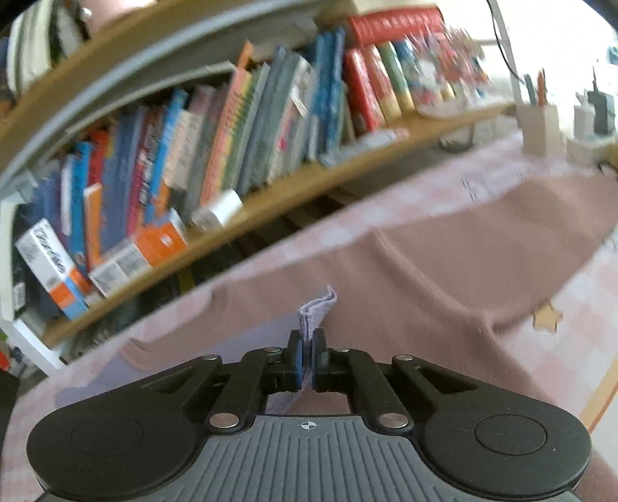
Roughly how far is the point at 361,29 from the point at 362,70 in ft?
0.264

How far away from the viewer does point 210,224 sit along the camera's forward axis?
1.094 feet

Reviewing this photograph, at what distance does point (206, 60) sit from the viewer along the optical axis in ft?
1.277

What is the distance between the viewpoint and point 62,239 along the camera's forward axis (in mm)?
308

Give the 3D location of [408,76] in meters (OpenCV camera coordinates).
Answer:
(0.150, -0.293, 0.356)

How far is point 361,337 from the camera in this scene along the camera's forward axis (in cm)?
18.8

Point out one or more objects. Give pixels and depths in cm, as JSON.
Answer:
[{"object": "brown sweater", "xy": [443, 270], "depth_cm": 20.6}]

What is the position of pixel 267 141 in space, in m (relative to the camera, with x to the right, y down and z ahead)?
(-0.058, -0.169, 0.361)

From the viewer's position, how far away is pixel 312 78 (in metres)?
0.341

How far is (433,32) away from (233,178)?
426mm

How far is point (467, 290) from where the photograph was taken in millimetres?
182

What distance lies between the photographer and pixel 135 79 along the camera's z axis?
32.5cm

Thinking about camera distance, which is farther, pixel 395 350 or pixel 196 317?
pixel 196 317

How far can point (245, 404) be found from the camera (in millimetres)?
66

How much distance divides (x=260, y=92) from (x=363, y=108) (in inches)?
5.98

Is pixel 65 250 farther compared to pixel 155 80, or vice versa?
pixel 155 80

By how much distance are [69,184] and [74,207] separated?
3.4 cm

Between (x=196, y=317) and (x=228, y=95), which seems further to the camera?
(x=228, y=95)
